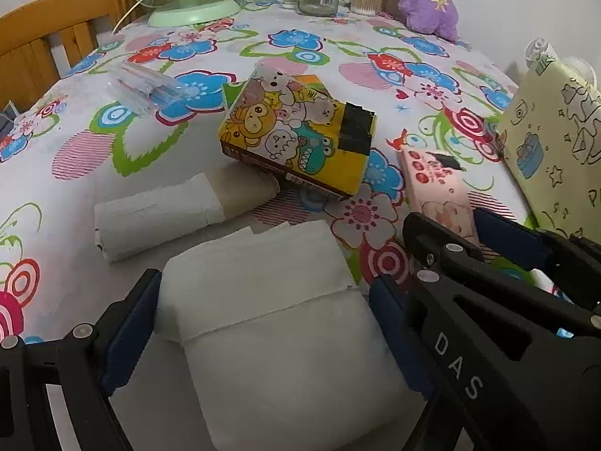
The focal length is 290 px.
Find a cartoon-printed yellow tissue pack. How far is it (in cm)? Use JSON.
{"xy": [285, 126], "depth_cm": 13.8}
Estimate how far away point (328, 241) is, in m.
0.11
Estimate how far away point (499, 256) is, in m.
0.12
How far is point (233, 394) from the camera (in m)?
0.07
